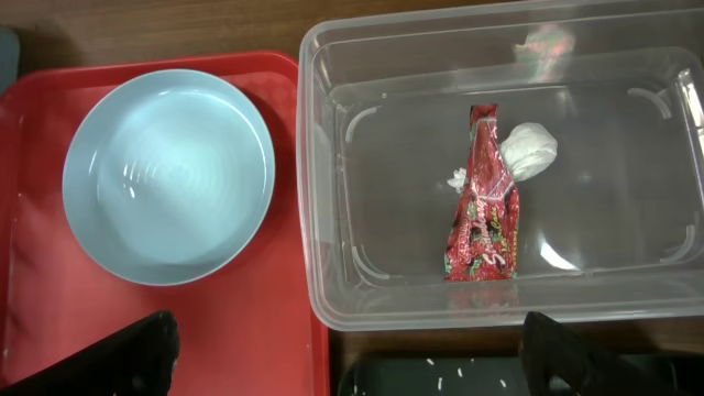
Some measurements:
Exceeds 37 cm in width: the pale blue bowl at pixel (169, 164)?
Nope.
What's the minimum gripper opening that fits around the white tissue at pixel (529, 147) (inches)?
Probably around 1.7 in.
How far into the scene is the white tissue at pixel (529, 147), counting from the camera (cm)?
It's about 26.8 cm away.
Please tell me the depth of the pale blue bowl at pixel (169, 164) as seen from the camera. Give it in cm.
31.7 cm, roughly.
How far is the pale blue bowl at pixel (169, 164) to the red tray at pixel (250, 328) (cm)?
Around 16.0 cm.
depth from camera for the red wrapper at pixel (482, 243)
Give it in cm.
It's roughly 27.0 cm from the lens.
